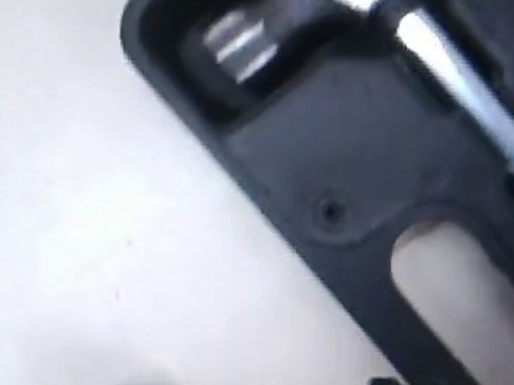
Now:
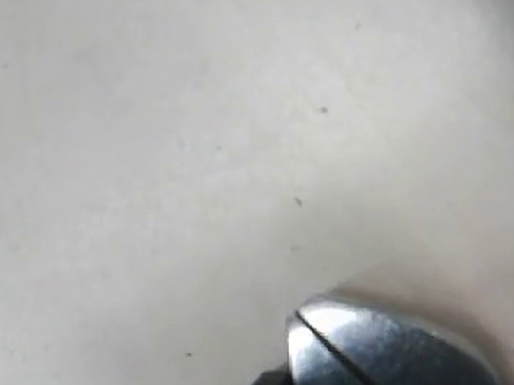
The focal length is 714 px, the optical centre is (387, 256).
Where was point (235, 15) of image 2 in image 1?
[53, 229]
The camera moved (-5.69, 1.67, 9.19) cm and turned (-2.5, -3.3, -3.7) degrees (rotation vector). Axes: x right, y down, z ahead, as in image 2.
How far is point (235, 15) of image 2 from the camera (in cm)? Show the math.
Same point in image 1: (53, 229)
Lens distortion: small
Corrected for the turn = (53, 229) rotated by (2.5, 3.3, 3.7) degrees = (104, 179)
Parallax in y = 179 − 15 = 164 px
Pixels from centre = 179 − 256 = -77 px
Depth = (focal length × move down − pixels from centre × move ahead) ÷ parallax = (714 × 1.67 − (-77) × 9.19) ÷ 164 = (1192.38 − (-707.63)) ÷ 164 = 1900.01 ÷ 164 = 11.6 cm
